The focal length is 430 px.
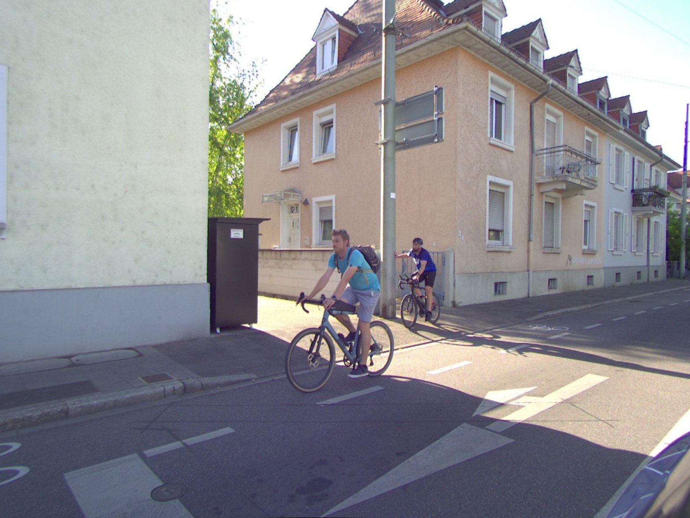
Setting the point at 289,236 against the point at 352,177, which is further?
the point at 289,236

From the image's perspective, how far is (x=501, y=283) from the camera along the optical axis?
14644 mm

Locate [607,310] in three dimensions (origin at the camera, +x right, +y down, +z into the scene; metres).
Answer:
(7.46, 1.42, 12.83)

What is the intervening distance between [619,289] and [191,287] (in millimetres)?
18909

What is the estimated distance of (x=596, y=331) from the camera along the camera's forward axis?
9184 mm

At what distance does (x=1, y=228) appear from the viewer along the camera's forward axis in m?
5.02

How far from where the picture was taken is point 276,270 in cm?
1284

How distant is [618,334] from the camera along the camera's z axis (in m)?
8.86

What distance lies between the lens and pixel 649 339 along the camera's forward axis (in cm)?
844

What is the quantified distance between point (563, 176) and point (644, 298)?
211 inches

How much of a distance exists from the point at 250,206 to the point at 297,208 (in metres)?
3.22

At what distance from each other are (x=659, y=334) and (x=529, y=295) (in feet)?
21.6

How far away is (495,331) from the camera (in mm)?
9015

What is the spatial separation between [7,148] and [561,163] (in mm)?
18005

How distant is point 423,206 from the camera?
43.2ft

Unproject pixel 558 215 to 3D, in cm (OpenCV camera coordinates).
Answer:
(845, -166, 1767)

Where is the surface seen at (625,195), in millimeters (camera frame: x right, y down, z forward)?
(14423, -3174, 23209)

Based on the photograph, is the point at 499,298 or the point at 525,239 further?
the point at 525,239

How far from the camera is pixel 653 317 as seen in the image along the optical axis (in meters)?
11.6

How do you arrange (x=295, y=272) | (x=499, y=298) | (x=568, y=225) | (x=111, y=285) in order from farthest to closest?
(x=568, y=225)
(x=499, y=298)
(x=295, y=272)
(x=111, y=285)

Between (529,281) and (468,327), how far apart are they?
722 cm

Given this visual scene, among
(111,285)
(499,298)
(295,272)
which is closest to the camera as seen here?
(111,285)

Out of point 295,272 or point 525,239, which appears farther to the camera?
point 525,239
